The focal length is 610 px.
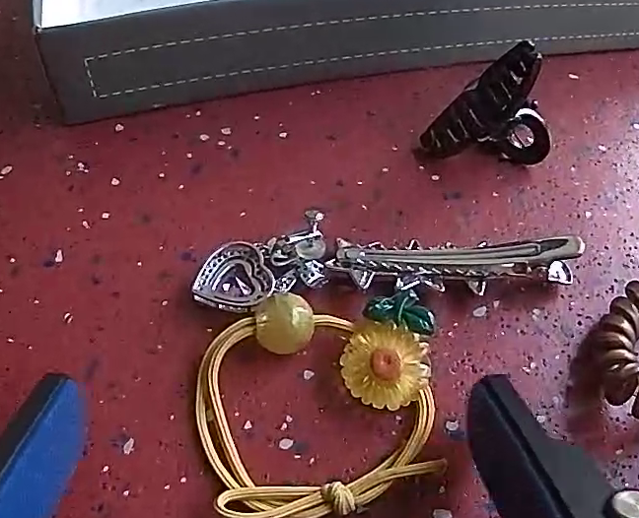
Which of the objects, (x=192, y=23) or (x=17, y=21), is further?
(x=17, y=21)

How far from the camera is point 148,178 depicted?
6.56 inches

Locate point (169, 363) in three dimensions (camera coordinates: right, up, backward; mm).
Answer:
(-34, -25, -136)

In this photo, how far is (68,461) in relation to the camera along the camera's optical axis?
0.102m

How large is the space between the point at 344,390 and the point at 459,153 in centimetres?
7.7

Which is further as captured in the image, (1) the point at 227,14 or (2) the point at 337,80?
(2) the point at 337,80

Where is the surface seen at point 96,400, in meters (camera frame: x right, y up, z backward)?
(-0.050, -0.033, -0.130)

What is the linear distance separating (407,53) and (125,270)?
0.112 meters

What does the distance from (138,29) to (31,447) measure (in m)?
0.116

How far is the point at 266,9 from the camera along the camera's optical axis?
0.526 feet

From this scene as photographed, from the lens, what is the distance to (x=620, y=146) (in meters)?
0.183

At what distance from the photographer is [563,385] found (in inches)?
5.37

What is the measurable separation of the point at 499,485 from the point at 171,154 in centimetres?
12.7

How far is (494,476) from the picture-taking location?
3.98 inches

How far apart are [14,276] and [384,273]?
9.6 centimetres

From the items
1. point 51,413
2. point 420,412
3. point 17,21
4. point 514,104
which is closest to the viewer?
point 51,413

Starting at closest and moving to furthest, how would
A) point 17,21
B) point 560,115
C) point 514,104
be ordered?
1. point 514,104
2. point 560,115
3. point 17,21

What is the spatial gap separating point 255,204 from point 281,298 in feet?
0.126

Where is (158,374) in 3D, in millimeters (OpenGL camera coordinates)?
(-37, -27, -135)

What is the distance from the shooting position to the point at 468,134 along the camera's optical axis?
16.7cm

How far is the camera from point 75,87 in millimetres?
164

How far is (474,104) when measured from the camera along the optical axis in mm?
164

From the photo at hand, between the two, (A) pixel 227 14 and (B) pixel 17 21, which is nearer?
(A) pixel 227 14
